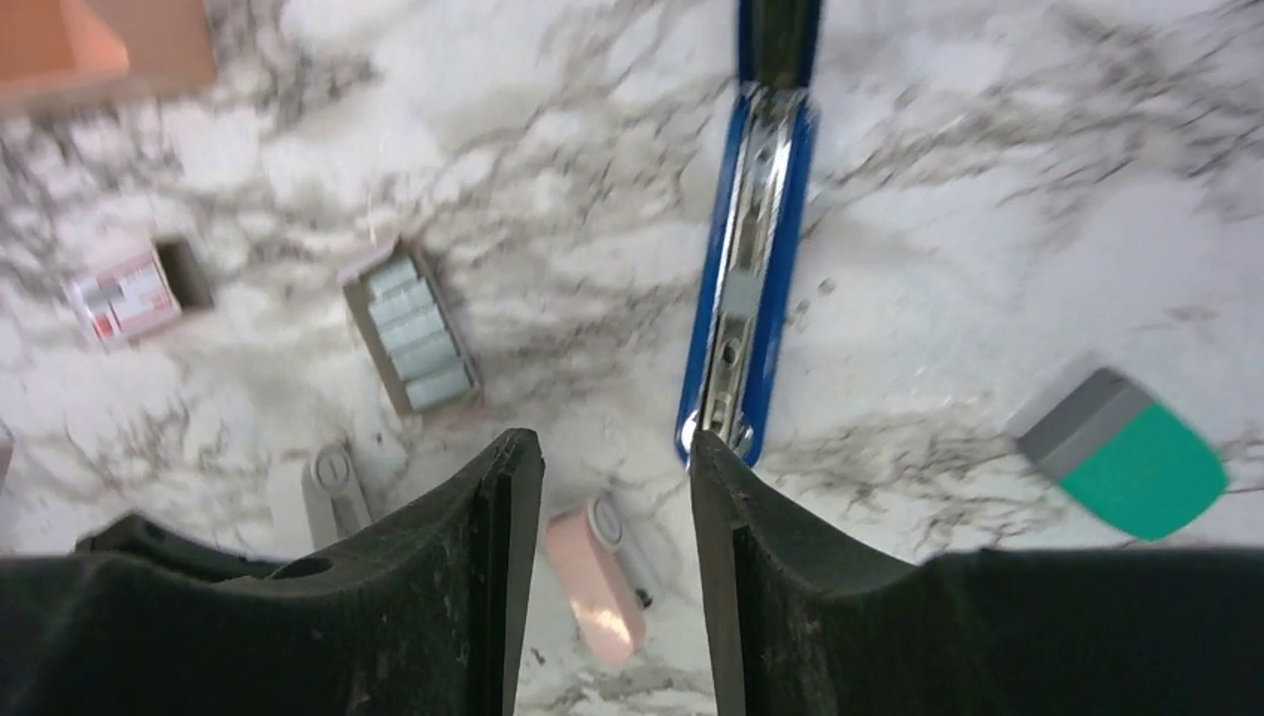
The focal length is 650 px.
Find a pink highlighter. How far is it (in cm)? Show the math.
Position in the image: (586, 537)
Edges: (575, 511), (636, 650)
Size in the image = √((636 − 575)² + (650 − 511)²) = 152 px
Real size ≈ 6.1 cm
Depth = focal length × real size / size in the image = 650 × 6.1 / 152 = 26.1 cm
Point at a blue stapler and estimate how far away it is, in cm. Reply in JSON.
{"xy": [726, 396], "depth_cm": 23.7}
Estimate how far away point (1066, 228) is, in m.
0.227
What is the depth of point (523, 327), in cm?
28.8
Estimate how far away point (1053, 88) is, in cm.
21.8
